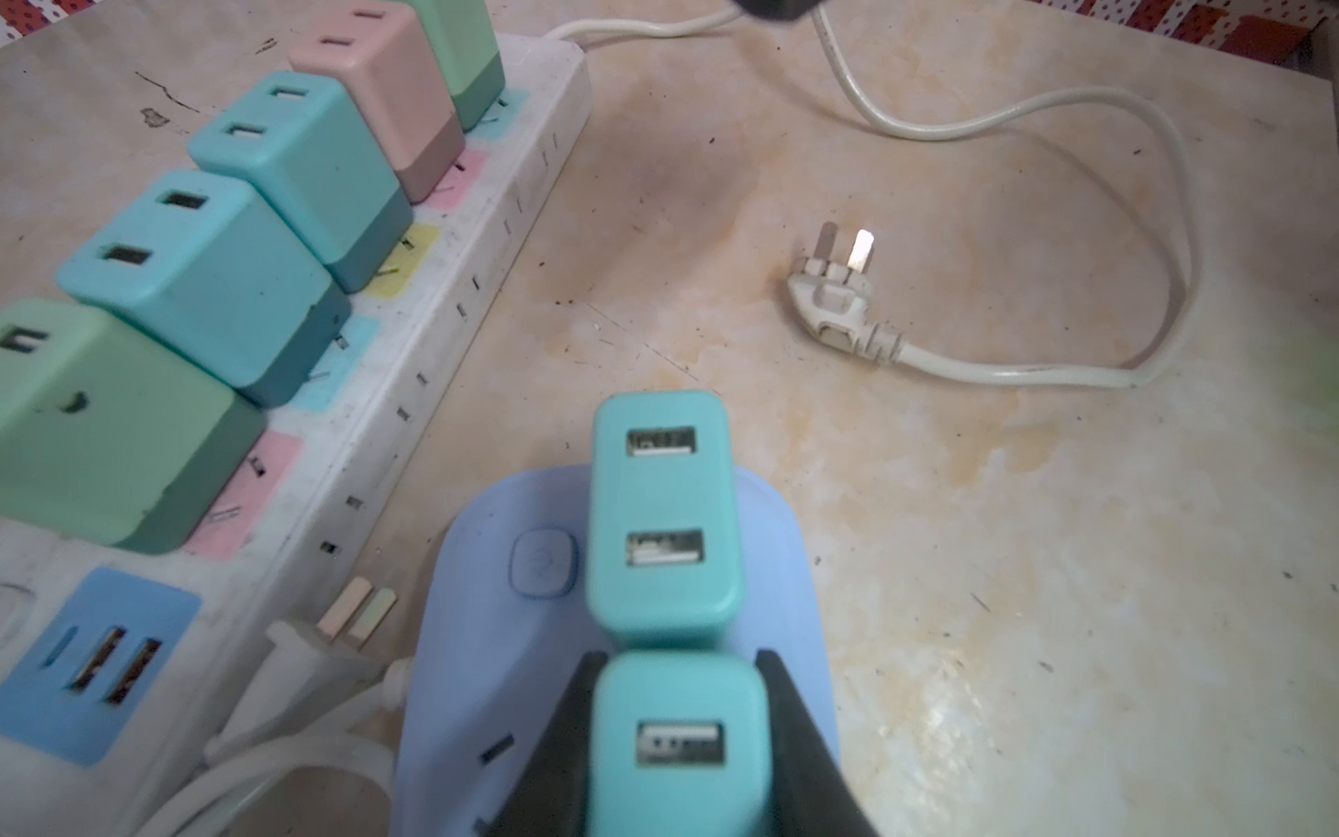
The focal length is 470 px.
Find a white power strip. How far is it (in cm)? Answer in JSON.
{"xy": [267, 562], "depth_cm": 12.1}
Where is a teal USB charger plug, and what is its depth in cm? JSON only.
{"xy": [681, 722], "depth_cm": 6.7}
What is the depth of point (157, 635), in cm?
11.3
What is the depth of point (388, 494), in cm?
15.6
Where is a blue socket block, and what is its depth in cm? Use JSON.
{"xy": [295, 141], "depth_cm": 12.7}
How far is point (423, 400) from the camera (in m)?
0.16
